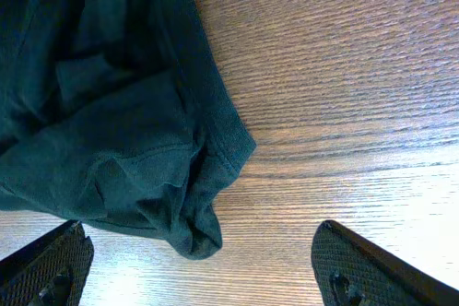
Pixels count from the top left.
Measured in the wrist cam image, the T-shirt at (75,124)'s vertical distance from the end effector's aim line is 1.5 centimetres up.
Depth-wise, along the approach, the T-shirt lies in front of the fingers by 11.2 centimetres.
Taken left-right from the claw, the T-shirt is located 8.1 centimetres to the left.
